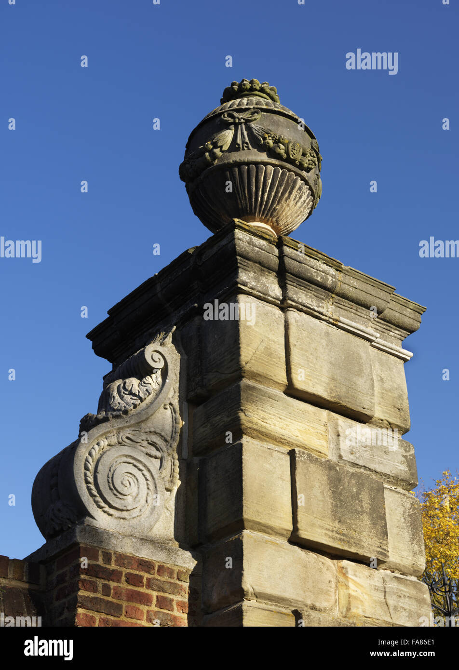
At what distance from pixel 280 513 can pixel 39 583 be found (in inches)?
45.7

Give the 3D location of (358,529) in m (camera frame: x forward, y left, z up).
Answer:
(4.23, -0.65, -0.98)

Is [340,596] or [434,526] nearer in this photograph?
[340,596]

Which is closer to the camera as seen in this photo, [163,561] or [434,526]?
[163,561]

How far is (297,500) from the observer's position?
13.2 ft

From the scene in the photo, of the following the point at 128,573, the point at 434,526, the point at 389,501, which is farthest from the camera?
the point at 434,526

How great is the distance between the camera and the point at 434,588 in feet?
57.2

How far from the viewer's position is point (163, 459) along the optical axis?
421 centimetres

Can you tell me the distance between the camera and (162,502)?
4.10 m

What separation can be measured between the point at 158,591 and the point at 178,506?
1.53 ft

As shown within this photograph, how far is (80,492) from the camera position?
12.6 feet

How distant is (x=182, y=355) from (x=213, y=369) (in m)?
0.30

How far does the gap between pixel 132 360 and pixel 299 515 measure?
4.04ft

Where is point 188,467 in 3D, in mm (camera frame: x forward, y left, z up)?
(4285, 208, -676)

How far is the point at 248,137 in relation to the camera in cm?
491

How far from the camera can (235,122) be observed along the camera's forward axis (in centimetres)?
496

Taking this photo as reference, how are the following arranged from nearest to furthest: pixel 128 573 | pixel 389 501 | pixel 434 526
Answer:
pixel 128 573 < pixel 389 501 < pixel 434 526

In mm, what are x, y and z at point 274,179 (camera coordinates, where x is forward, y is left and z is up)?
(4863, -261, 902)

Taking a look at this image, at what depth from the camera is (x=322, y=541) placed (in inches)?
158

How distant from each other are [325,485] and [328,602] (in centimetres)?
56

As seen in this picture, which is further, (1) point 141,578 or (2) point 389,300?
(2) point 389,300

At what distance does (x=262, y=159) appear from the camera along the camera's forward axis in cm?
482

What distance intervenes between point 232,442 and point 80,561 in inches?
36.3
